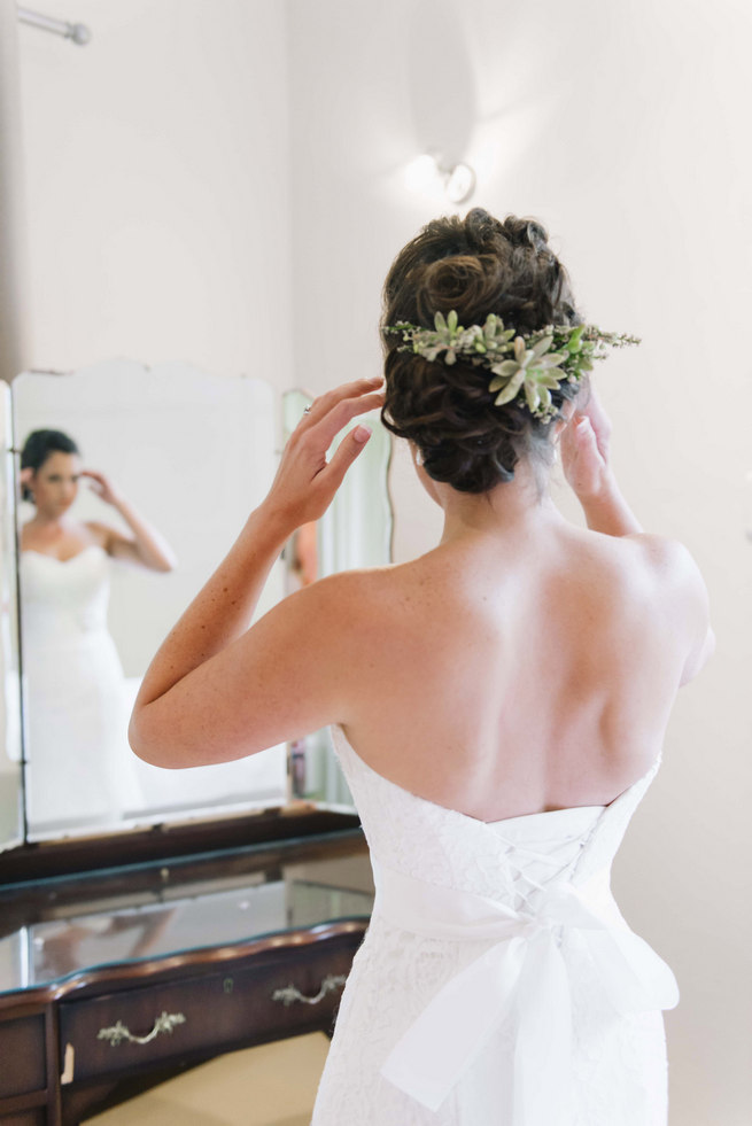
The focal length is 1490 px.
In this picture, how far from the camera is the mirror at (119, 602)? Answer in a sentence.
The depth of the mirror at (119, 602) is 8ft.
Which is nearer to us in this shot, the spot at pixel (235, 262) or the dress ribbon tie at (514, 986)? Answer in a sentence.
The nearer to the camera, of the spot at pixel (235, 262) and the dress ribbon tie at (514, 986), is the dress ribbon tie at (514, 986).
camera to the bride at (468, 705) distance pls
Answer in a sentence.
The bride at (468, 705) is at a depth of 4ft.
How far is the mirror at (119, 602) away from the spot at pixel (586, 756)? Answer in a sentence.
The distance of the mirror at (119, 602) from the spot at pixel (586, 756) is about 4ft.
What's the distance to the succulent hair piece at (516, 355) from the camera position? Answer in a sentence.
In camera coordinates, the succulent hair piece at (516, 355) has a depth of 4ft.
Ranking the spot at pixel (464, 448) and the spot at pixel (183, 292) by distance from the camera, which comes out farther? Answer in a sentence.
Looking at the spot at pixel (464, 448) and the spot at pixel (183, 292), the one further back is the spot at pixel (183, 292).
How distant is the dress ribbon tie at (514, 986) from the bride at (468, 705)? Answer in a sentence.
Between the bride at (468, 705) and the dress ribbon tie at (514, 986), the distance is 1ft.
Distance of the spot at pixel (586, 756) from the lens? Answer in a sentence.
The camera is separated from the spot at pixel (586, 756) by 5ft.
